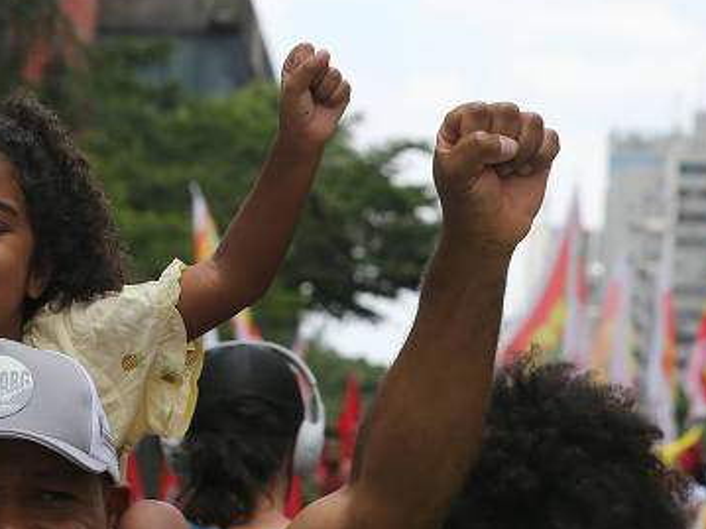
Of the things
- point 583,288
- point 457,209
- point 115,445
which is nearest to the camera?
point 457,209

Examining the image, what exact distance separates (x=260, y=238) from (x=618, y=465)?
0.90 metres

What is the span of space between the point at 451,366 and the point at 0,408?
2.00 feet

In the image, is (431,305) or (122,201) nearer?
(431,305)

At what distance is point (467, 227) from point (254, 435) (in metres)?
2.51

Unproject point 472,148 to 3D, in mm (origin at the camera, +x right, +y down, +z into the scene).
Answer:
(125, -121, 2252)

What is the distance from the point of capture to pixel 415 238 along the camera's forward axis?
36.6 metres

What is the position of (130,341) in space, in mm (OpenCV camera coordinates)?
(-322, 111, 3156)

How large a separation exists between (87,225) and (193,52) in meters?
59.9

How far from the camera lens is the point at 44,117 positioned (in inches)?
131

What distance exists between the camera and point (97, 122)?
35540 millimetres

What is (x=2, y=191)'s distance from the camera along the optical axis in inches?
124

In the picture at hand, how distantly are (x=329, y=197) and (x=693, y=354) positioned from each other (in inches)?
359

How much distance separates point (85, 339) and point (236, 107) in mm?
33869

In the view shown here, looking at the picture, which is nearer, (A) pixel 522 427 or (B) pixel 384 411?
(B) pixel 384 411

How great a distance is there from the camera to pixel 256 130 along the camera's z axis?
35.9 metres

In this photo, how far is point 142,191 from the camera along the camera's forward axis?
3359 cm

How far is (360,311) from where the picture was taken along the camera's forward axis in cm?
3624

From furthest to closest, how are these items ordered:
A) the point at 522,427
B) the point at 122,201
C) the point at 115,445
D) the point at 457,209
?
the point at 122,201 → the point at 522,427 → the point at 115,445 → the point at 457,209

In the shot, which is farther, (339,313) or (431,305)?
(339,313)

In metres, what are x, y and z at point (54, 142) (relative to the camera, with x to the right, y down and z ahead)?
(-0.45, -0.18, 3.30)

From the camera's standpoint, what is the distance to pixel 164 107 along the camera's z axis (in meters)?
38.4

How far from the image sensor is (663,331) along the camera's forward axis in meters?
25.2
